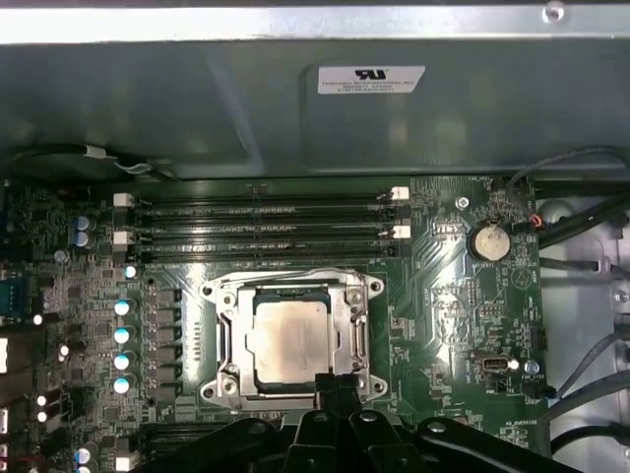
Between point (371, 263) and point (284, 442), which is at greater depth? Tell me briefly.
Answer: Looks like point (371, 263).
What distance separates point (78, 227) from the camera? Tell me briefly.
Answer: Maybe 0.211 m.
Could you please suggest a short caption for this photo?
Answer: Inside an open computer case
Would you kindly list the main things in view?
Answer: There is a green circuit board, a processor in a metal frame, memory slots, a round battery, cables, a white label, a metal case and a black gripper.
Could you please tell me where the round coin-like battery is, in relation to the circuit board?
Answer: The round battery is on the right side of the circuit board.
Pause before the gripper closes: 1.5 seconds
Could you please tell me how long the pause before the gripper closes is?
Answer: 1.5 seconds
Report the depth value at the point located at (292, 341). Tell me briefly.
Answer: The point located at (292, 341) sits about 0.210 m away.
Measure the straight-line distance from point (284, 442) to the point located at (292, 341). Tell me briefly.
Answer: That's roughly 0.102 m.
